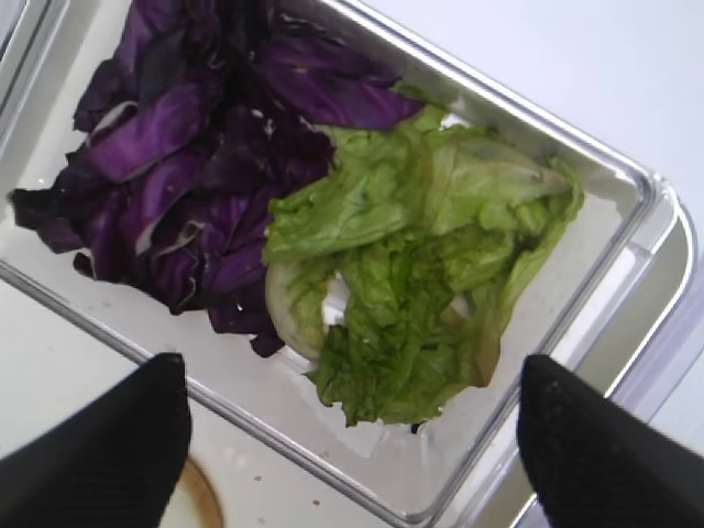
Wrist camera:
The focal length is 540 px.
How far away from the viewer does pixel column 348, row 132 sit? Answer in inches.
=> Close to 8.0 inches.
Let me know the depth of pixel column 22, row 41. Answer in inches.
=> Roughly 8.5 inches from the viewpoint.
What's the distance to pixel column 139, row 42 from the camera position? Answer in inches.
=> That's 7.7 inches.
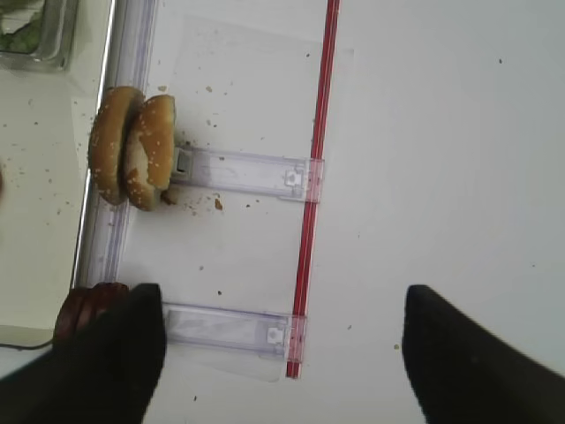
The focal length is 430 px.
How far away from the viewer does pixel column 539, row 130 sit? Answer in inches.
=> Close to 15.1 inches.
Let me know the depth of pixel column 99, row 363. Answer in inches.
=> Roughly 3.2 inches from the viewpoint.
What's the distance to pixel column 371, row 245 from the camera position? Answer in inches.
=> That's 14.7 inches.
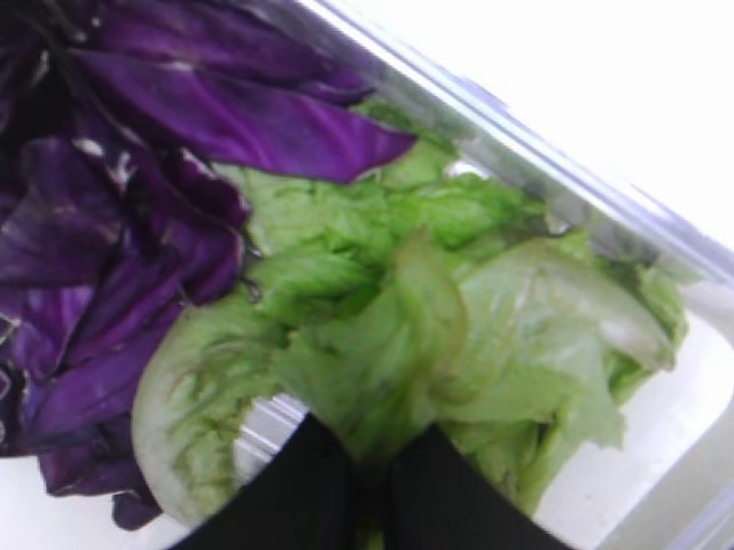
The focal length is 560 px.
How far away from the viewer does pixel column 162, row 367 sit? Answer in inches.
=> Close to 5.1 inches.
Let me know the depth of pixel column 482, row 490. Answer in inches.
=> Roughly 2.9 inches from the viewpoint.
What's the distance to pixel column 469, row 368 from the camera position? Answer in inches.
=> That's 3.8 inches.
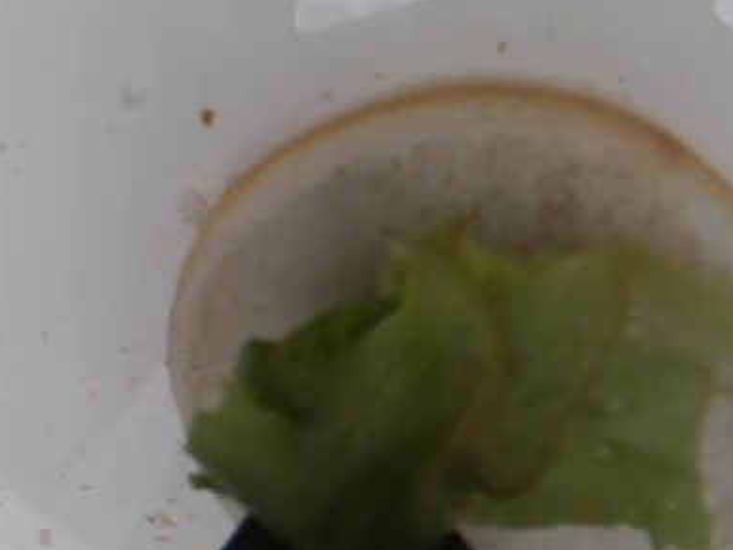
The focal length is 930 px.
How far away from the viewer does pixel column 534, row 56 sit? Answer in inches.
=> Close to 5.1 inches.
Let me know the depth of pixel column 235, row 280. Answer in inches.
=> Roughly 5.5 inches from the viewpoint.
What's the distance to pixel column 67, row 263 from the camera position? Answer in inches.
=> That's 6.3 inches.
